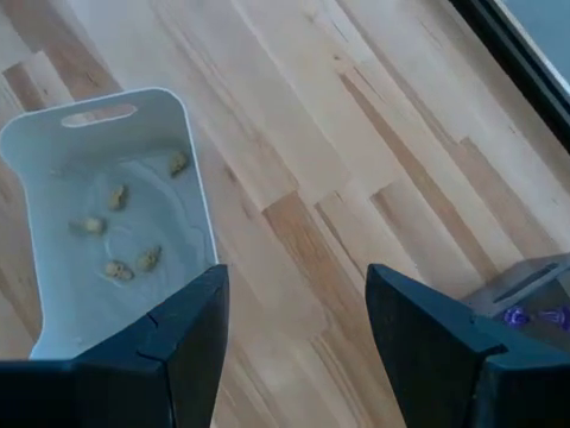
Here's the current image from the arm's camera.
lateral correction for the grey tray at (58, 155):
Left: 18.8 centimetres
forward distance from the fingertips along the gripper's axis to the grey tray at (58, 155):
22.5 centimetres
